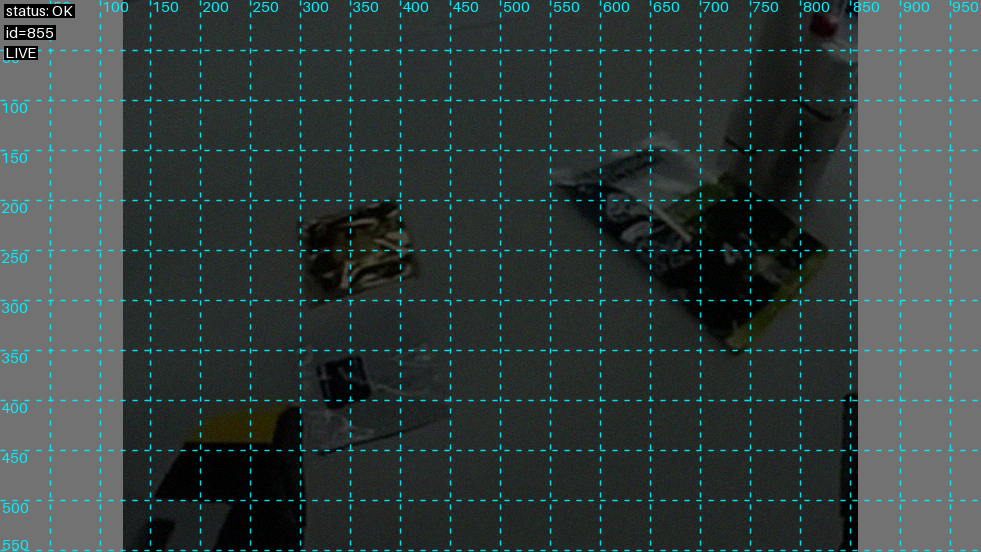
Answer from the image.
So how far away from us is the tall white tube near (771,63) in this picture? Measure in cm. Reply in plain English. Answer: In this image, the depth of the tall white tube near (771,63) is roughly 22.8cm.
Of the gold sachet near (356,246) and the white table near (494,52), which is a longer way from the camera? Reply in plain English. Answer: Measured from the camera, the farther of the gold sachet near (356,246) and the white table near (494,52) is the white table.
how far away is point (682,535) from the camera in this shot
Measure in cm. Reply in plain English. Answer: In camera coordinates, point (682,535) has a depth of 16.3cm.
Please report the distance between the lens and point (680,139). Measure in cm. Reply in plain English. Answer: In this image, the depth of point (680,139) is roughly 34.1cm.
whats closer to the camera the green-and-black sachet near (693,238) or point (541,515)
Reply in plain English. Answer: When the green-and-black sachet near (693,238) and point (541,515) are compared by distance to the camera, the closer is point (541,515).
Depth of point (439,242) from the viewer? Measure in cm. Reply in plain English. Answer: The distance between the lens and point (439,242) is 26.8cm.
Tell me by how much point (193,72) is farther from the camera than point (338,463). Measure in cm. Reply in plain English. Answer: Relative to the camera, point (193,72) is deeper than point (338,463) by 22.6cm.
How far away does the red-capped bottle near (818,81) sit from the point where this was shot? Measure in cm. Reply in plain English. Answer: From the lens, the red-capped bottle near (818,81) is about 21.6cm away.
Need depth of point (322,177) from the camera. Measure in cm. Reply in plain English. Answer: From the viewpoint of this photo, point (322,177) is 30.2cm away.
